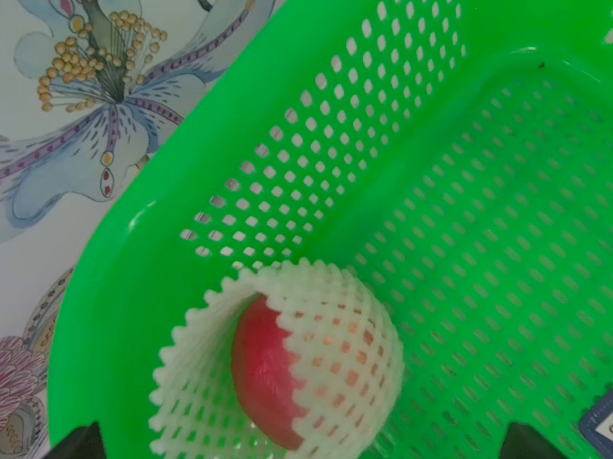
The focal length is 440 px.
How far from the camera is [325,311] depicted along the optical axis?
5.85 inches

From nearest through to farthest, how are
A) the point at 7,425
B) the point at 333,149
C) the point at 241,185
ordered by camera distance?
1. the point at 241,185
2. the point at 333,149
3. the point at 7,425

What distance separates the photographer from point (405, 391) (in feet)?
0.63

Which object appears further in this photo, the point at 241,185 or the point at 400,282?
the point at 400,282

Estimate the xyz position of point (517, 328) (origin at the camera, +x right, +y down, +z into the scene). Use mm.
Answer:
(88, 38, 186)

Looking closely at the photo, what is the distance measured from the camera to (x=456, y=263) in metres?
0.20

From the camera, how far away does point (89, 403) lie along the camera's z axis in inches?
5.03

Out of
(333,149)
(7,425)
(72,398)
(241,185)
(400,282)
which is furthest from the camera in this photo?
(7,425)

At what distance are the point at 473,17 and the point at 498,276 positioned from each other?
0.334ft

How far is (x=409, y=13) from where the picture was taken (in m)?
0.15

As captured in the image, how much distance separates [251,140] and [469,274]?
11.3cm

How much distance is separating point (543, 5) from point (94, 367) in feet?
0.68

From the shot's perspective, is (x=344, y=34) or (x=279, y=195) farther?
(x=279, y=195)

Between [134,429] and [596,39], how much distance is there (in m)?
0.22

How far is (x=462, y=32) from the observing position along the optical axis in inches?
7.00

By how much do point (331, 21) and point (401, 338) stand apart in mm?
128

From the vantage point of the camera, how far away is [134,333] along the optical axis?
14.0 cm

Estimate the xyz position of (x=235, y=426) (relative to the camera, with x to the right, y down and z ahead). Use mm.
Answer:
(-25, 64, 157)

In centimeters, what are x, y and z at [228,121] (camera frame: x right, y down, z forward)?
(-2.3, -3.1, 12.9)

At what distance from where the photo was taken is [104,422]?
0.426 feet

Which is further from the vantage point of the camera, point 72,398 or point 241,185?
point 241,185

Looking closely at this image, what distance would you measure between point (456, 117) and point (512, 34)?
4.0 cm

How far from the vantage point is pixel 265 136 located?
141 millimetres
